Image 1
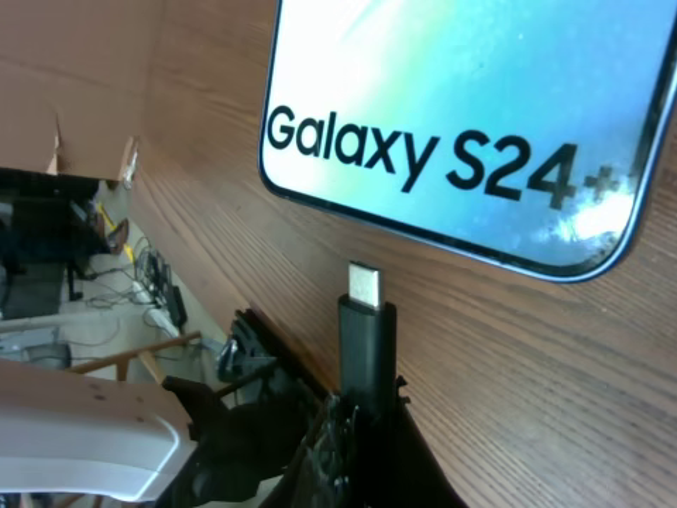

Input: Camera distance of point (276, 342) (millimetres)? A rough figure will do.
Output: 505 mm
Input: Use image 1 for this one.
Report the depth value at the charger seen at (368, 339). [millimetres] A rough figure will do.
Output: 84 mm
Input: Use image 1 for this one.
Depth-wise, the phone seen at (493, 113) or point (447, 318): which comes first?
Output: the phone seen at (493, 113)
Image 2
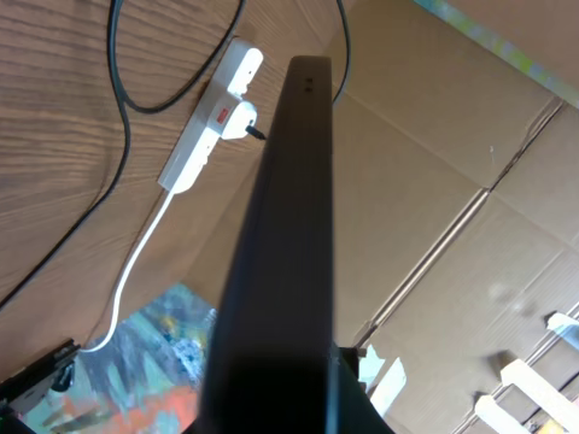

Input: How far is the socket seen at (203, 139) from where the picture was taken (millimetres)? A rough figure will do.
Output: 485 mm
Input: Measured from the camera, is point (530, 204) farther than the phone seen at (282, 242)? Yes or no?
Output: yes
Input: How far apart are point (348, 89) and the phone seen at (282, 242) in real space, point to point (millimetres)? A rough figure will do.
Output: 812 mm
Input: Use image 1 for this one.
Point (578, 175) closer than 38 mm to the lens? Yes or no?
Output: no
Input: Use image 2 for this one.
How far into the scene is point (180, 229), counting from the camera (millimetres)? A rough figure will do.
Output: 709 mm
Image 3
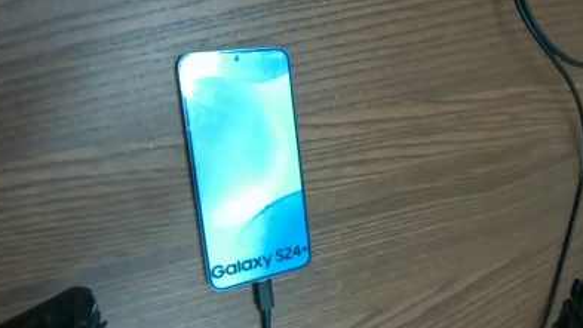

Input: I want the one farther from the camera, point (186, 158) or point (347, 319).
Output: point (347, 319)
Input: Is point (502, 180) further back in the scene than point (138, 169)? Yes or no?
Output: yes
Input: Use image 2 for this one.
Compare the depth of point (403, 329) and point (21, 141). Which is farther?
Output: point (403, 329)
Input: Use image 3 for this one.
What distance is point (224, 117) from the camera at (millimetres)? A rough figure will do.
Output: 320 mm
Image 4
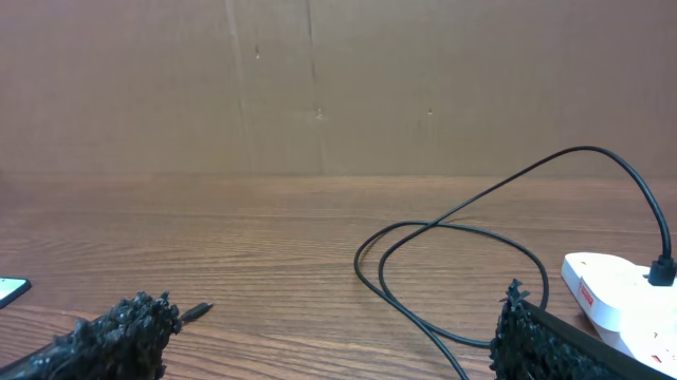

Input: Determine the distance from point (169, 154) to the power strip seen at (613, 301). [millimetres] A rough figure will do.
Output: 734 mm
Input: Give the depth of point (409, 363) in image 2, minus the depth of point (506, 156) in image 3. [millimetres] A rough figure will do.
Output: 451 mm
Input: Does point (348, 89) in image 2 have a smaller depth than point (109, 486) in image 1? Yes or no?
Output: no
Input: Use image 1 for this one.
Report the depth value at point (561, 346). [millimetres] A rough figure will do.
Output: 286 mm
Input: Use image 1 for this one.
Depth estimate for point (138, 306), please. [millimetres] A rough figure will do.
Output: 2692 mm
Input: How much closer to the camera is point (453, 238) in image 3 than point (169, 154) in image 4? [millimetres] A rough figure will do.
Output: 293 mm
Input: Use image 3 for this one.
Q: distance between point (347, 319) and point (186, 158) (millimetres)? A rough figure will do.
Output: 182 mm
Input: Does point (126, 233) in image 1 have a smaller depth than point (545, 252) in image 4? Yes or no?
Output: no
